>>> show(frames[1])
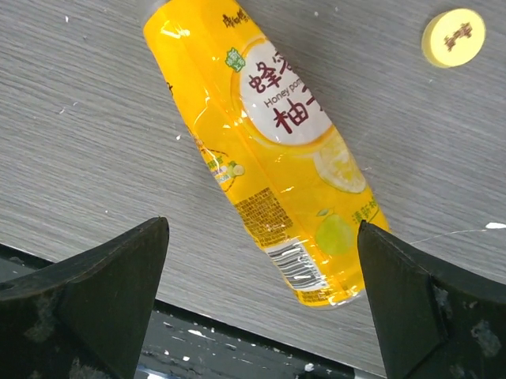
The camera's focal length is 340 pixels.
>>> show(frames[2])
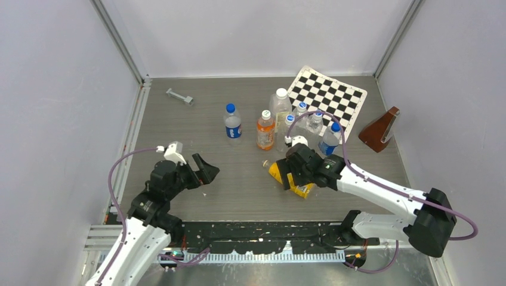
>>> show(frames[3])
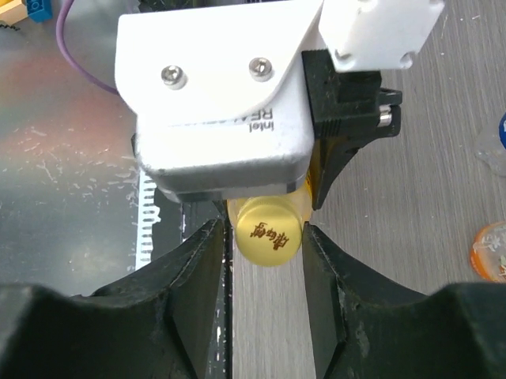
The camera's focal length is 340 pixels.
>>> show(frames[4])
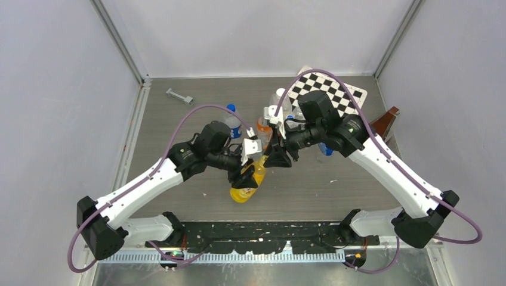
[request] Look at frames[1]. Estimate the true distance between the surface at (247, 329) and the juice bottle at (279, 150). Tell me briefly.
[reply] Somewhere around 6.5 inches.
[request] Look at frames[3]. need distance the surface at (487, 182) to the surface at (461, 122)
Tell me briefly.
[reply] Looks like 3.2 inches.
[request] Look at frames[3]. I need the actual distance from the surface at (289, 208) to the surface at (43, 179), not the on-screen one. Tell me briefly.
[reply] Around 20.1 inches.
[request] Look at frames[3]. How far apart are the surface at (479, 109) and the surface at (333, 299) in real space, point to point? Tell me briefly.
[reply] Estimated: 17.9 inches.
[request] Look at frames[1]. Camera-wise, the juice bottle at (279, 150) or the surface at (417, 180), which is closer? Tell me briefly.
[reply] The nearer one is the juice bottle at (279, 150).
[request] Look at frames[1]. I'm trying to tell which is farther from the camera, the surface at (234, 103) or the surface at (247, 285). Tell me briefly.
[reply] It would be the surface at (247, 285).
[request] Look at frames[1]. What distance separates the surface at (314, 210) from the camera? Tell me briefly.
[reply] Around 6.6 inches.
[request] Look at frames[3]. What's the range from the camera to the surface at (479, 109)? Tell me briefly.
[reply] It's roughly 16.3 inches from the lens.
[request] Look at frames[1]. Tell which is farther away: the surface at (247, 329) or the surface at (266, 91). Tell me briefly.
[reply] The surface at (247, 329) is further.
